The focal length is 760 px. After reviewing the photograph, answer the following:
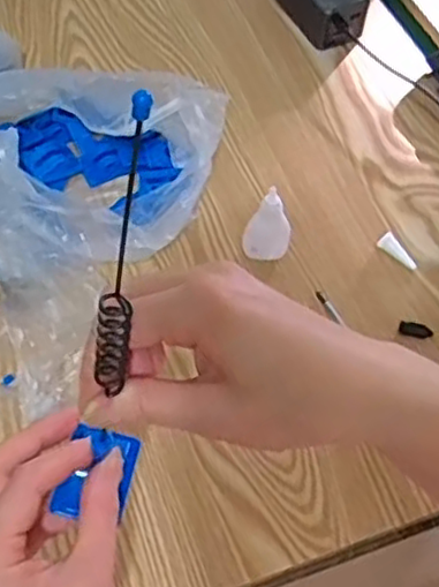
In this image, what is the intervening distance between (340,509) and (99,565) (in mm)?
217

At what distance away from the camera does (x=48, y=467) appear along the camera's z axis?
34.7cm

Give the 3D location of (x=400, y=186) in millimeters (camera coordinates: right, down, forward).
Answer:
(154, -92, 654)

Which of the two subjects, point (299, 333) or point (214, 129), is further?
point (214, 129)

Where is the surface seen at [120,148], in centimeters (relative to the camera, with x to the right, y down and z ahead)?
(-8.4, -12.3, 63.7)

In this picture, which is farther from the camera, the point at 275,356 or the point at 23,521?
the point at 23,521

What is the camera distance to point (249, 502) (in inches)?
20.11

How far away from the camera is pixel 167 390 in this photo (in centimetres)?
30.8

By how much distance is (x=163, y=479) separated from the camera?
0.512 metres

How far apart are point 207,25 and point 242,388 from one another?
1.802 feet

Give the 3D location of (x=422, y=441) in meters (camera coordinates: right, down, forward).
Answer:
(0.081, 0.058, 0.320)

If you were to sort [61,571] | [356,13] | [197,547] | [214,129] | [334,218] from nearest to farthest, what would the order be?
[61,571]
[197,547]
[214,129]
[334,218]
[356,13]

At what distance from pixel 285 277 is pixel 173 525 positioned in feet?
0.670

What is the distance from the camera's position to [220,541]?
0.496m

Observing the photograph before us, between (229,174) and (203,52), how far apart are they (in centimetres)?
15.5

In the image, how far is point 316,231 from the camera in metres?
0.621

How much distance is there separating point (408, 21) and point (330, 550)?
0.524m

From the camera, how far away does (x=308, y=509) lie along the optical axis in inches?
20.20

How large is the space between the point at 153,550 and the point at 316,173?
330mm

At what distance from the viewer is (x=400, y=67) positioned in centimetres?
73.0

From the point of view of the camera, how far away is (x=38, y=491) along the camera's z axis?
341mm

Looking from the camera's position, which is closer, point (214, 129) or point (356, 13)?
point (214, 129)

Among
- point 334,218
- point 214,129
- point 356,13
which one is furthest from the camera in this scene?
point 356,13
